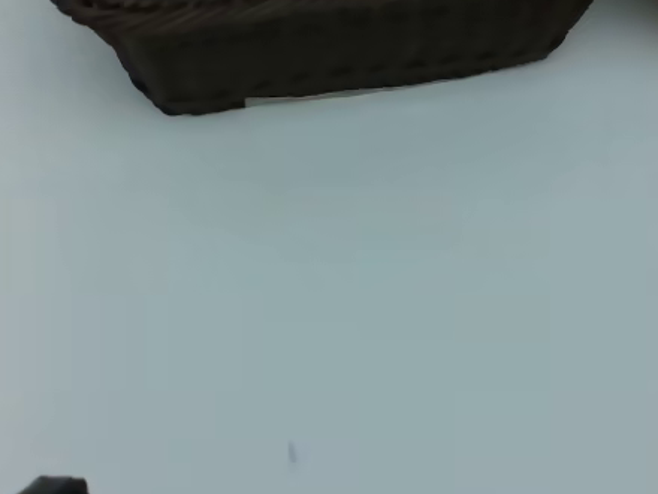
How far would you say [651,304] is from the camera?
43.2cm

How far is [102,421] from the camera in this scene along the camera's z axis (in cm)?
39.4

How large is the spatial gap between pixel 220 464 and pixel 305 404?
0.04 metres

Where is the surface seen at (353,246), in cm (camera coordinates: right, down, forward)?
(1.2, 0.0, 44.6)

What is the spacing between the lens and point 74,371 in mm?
406

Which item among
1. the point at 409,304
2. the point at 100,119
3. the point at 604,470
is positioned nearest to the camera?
the point at 604,470

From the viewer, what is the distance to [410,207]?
459 millimetres

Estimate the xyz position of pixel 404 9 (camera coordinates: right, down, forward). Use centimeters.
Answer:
(3.5, -10.9, 42.3)

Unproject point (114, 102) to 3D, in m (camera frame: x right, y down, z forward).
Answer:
(-0.112, -0.075, 0.486)

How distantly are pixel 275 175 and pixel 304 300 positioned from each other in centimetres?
7.3

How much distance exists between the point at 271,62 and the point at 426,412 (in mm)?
185

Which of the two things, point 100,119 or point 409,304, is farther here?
point 100,119

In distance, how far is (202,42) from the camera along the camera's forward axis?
1.384 ft

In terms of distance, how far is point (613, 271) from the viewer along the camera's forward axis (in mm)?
441

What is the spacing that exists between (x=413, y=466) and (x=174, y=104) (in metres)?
0.22

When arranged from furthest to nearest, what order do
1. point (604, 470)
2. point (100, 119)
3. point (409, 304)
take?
point (100, 119) → point (409, 304) → point (604, 470)

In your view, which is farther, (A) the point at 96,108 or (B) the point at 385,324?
(A) the point at 96,108

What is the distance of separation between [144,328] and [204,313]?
28 millimetres

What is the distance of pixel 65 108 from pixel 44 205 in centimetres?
6.1

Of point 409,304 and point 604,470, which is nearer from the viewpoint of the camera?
point 604,470

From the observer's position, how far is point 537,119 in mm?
491

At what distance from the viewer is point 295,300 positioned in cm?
43.0

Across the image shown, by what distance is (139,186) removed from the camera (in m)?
0.46
